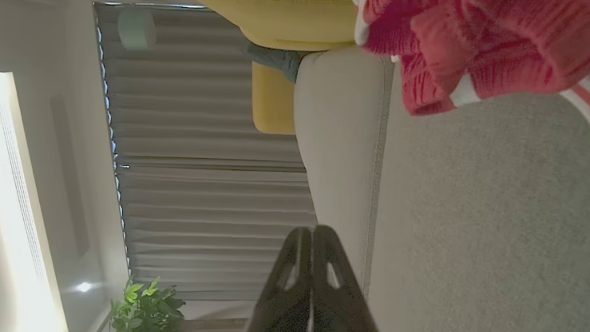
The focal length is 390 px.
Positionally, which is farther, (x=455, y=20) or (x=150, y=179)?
(x=150, y=179)

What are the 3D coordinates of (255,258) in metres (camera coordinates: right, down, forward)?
(-0.439, 1.036, 4.338)

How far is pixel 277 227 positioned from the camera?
4198 millimetres

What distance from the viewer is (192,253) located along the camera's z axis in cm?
429.3

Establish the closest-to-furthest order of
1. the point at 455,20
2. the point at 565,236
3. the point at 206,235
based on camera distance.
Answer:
the point at 455,20 < the point at 565,236 < the point at 206,235

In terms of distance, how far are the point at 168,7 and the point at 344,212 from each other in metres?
3.497

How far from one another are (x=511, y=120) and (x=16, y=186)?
355.2 centimetres

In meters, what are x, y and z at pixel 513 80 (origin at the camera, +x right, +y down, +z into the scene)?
(0.079, -0.031, 0.142)

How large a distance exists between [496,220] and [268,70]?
273.0 centimetres

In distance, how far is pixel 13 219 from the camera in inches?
115.44

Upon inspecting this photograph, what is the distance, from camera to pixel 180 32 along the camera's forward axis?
12.267 feet

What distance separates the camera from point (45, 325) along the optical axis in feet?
10.564

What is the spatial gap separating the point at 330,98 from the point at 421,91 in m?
0.890

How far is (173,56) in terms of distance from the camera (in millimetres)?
3787

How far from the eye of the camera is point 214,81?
3.854m

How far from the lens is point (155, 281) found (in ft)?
13.123

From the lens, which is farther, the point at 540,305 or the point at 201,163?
the point at 201,163

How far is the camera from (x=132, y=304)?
3553 millimetres

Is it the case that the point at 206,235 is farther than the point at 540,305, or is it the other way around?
the point at 206,235

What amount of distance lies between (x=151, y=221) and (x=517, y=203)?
435.9cm

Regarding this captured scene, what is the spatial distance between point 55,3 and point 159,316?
285.1cm

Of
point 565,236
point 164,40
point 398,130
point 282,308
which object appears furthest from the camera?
point 164,40

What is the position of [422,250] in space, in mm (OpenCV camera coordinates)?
(94, 62, 280)
